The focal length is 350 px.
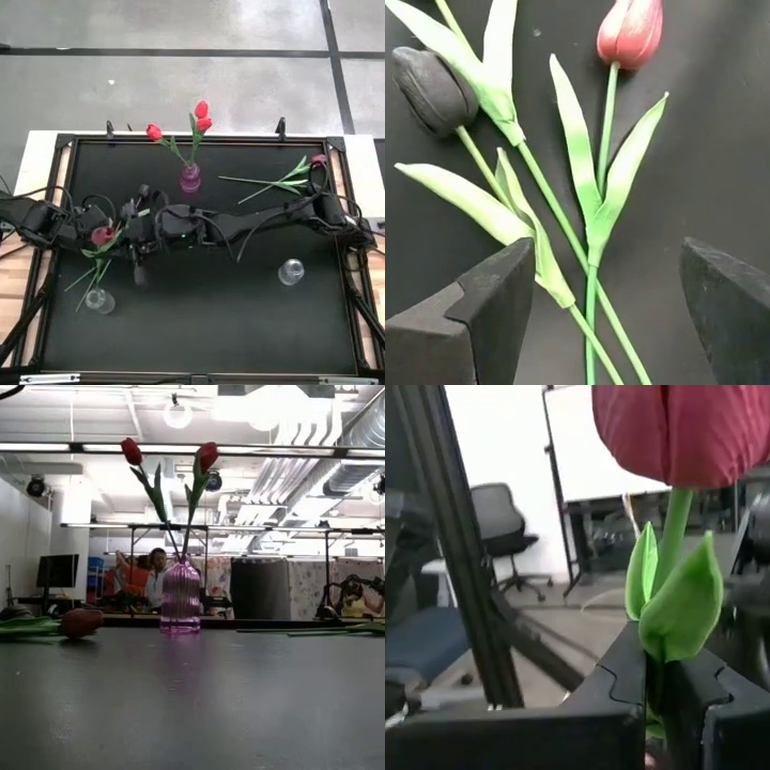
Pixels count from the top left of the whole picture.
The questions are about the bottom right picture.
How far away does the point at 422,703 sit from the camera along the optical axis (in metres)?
0.63

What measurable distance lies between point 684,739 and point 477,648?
0.37 metres

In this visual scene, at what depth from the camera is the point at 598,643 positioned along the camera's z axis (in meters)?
2.39

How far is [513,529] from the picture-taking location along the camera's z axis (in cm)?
338.8

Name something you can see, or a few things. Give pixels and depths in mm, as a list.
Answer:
- red tulip (698, 428): 69 mm

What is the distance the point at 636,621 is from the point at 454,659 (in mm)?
1624

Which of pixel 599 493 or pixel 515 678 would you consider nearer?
pixel 515 678

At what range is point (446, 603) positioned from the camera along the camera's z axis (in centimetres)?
202.4

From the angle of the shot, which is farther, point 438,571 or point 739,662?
point 438,571

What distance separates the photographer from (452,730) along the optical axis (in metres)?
0.04

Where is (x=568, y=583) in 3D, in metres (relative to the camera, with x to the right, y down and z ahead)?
(-0.075, 0.059, 3.584)

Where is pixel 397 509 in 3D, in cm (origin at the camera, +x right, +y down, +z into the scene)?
(-26.5, -10.2, 55.6)

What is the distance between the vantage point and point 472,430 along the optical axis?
3280 mm

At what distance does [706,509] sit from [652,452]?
3.32m

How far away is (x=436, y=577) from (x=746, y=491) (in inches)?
103.80

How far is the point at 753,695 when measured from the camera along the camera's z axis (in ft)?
0.19

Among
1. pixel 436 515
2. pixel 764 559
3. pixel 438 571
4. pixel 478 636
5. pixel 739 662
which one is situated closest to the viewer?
pixel 739 662

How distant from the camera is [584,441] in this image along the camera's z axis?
2929mm
